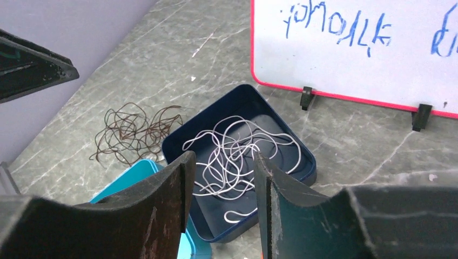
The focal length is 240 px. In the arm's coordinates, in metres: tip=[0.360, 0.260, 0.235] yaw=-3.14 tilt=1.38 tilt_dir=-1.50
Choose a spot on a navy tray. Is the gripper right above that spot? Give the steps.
Navy tray: at (242, 102)
Spot straight below the gripper: (278, 213)
Offset right in the picture ≈ -0.045 m
Offset up in the picture ≈ 0.189 m
Picture right, in the arm's axes = (cos(yaw), sin(yaw)) = (cos(-3.14), sin(-3.14)) = (-1.000, -0.002)
Picture up, in the arm's axes = (-sin(yaw), cos(yaw)) = (0.002, -1.000)
Move = offset right × picture right + offset up × picture up = -0.045 × (-1.000, -0.002) + 0.189 × (0.002, -1.000) = (0.045, -0.189) m
New position = tip + move = (0.360, 0.260) + (0.045, -0.189) = (0.405, 0.071) m
Distance to move = √(0.045² + (-0.189)²) = 0.194 m
Lined up (within 0.02 m)? 0.194 ≥ 0.02, so no
